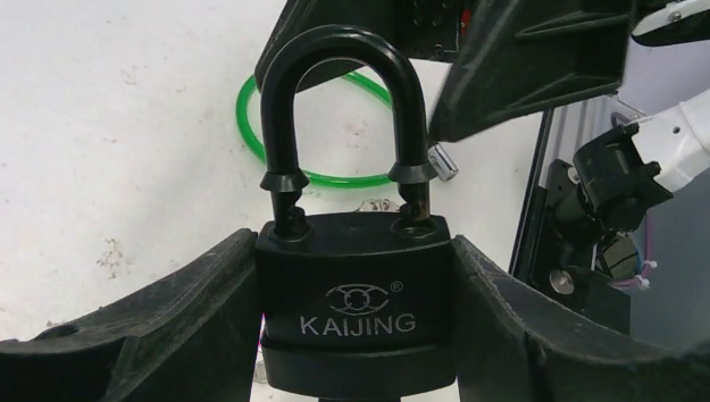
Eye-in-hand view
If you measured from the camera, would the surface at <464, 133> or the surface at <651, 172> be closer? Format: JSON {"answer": "surface at <464, 133>"}
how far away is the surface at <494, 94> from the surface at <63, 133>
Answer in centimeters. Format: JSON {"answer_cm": 47.5}
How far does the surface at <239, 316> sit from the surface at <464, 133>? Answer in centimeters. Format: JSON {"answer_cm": 7.4}
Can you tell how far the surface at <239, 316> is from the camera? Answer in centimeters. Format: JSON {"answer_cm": 11.6}
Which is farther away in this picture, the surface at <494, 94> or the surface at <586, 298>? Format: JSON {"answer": "surface at <586, 298>"}
